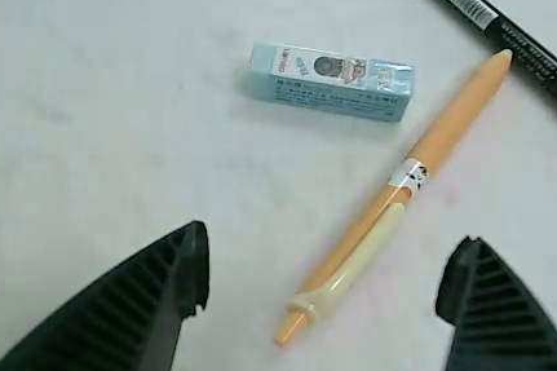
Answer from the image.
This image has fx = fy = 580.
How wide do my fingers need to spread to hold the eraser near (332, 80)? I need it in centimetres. Around 2.0 cm.
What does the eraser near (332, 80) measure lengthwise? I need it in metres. Around 0.055 m.
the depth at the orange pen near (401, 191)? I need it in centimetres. Around 18.1 cm.
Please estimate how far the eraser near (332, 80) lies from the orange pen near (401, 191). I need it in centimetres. Around 4.4 cm.
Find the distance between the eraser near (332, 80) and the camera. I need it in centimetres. Around 19.4 cm.
